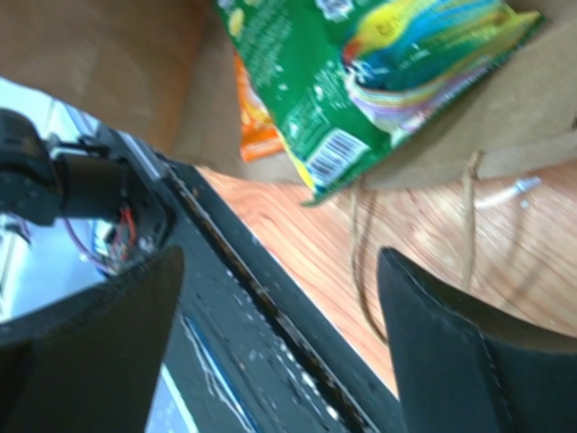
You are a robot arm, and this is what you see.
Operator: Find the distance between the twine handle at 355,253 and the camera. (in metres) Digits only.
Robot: 0.23
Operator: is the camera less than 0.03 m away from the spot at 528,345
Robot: nope
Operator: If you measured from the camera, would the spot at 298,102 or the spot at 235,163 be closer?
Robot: spot at 298,102
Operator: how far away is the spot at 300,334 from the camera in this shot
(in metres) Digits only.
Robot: 0.27
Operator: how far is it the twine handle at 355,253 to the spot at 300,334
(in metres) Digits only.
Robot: 0.07
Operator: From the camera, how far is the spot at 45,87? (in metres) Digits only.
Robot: 0.20
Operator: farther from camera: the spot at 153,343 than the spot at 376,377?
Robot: nope
